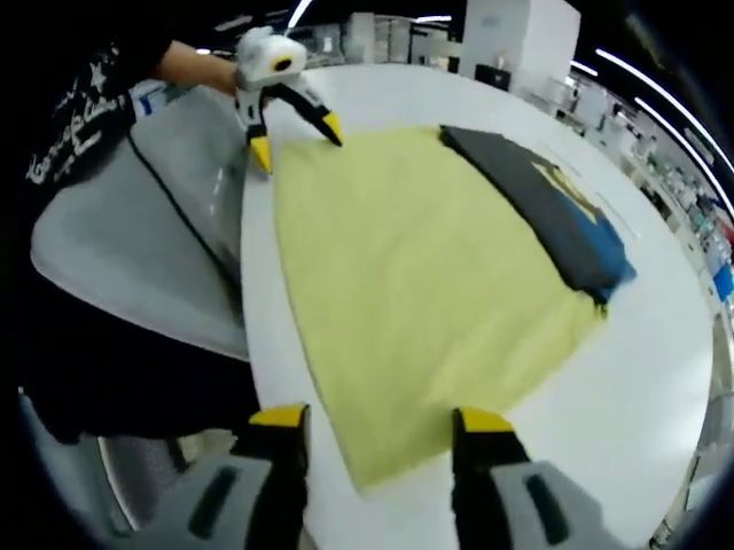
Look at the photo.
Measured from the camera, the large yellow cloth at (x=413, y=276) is 0.166 m away.
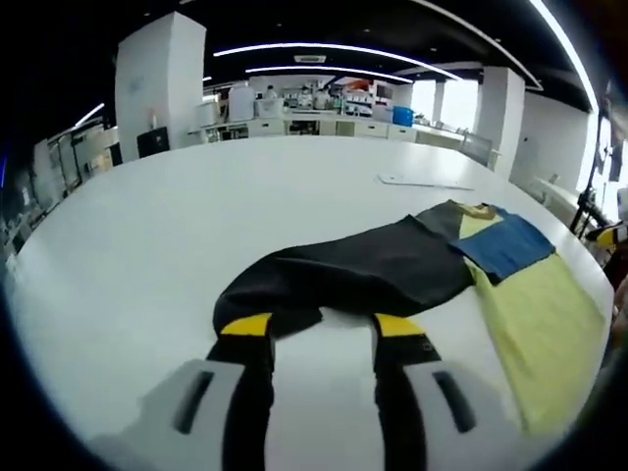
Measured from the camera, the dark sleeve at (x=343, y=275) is 0.159 m away.
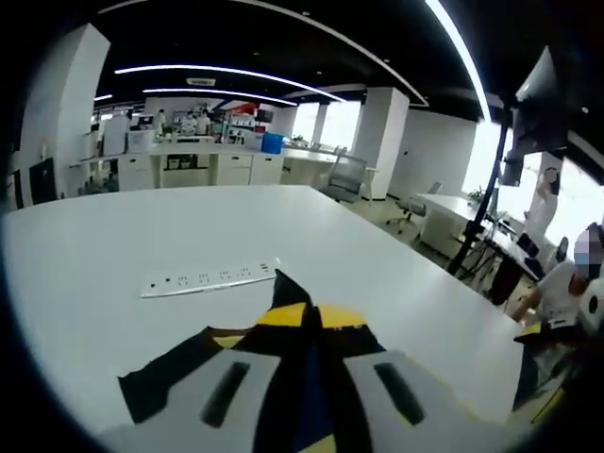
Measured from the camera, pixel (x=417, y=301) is 0.371 m away.
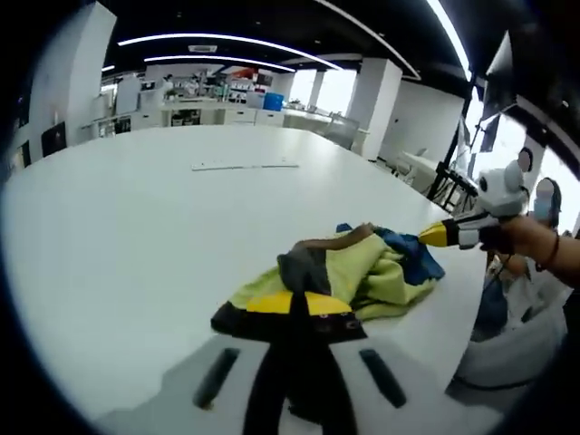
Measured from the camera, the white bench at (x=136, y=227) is 0.216 m away.
